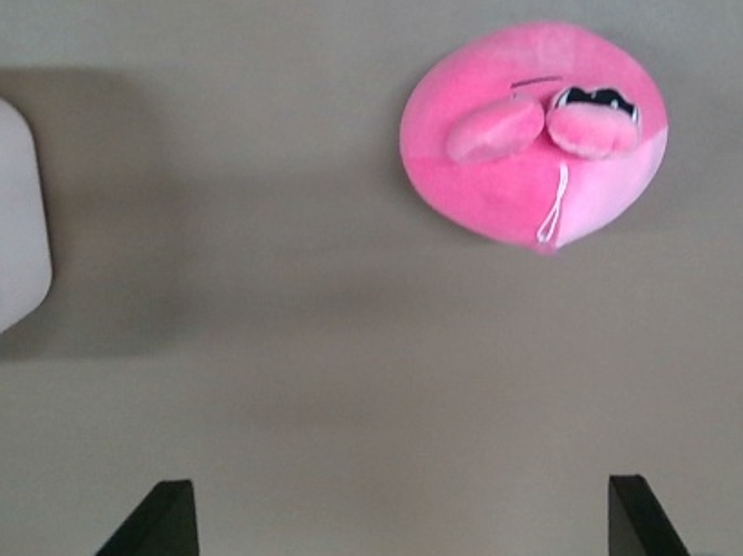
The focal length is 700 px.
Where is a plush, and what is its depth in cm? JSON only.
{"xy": [536, 129], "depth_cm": 41.7}
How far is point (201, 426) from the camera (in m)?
0.653
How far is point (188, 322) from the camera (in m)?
0.630
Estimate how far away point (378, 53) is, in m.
0.573
